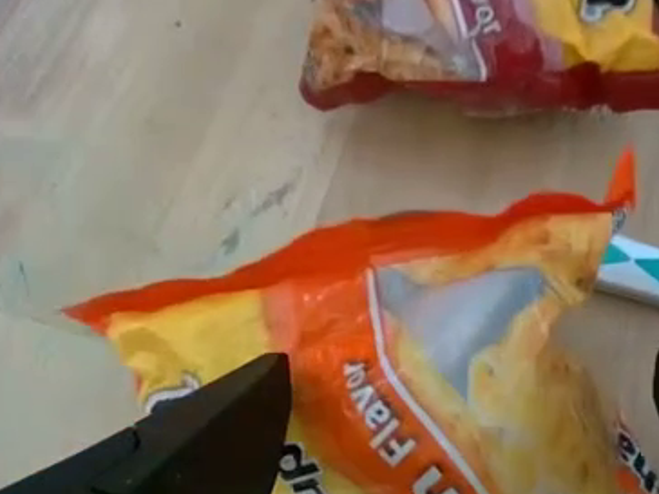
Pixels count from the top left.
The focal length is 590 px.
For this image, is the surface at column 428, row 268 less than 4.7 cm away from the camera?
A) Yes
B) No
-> B) No
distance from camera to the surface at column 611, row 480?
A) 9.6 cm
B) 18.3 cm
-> A) 9.6 cm
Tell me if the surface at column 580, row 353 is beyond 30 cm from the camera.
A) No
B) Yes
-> A) No
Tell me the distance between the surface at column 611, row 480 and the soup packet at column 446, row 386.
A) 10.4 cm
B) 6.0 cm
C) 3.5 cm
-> C) 3.5 cm
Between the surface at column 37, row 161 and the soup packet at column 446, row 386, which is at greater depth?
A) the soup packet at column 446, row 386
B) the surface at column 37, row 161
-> B) the surface at column 37, row 161
